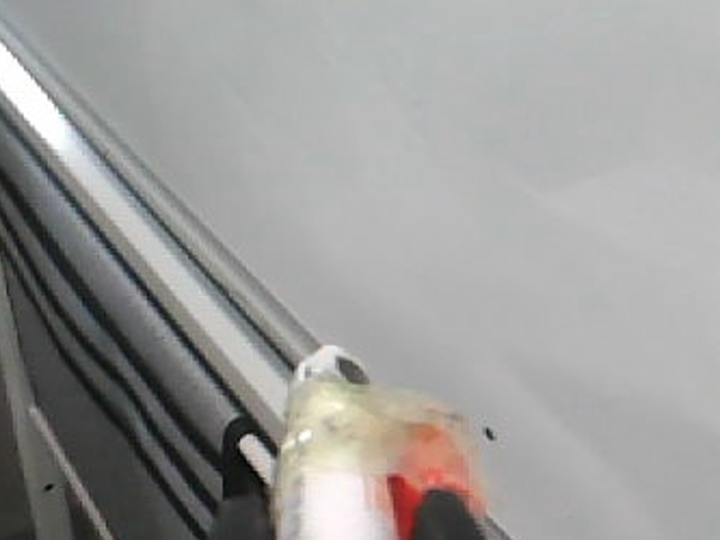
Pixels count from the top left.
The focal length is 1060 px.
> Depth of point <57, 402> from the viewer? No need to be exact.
89 cm
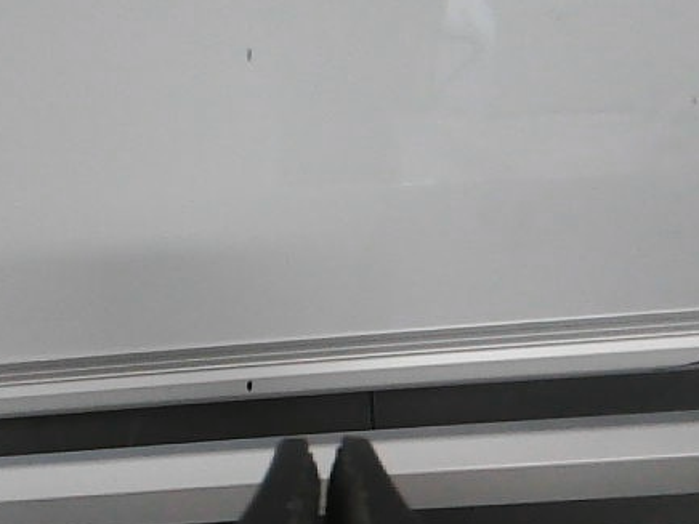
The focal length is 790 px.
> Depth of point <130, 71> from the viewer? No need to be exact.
18 cm
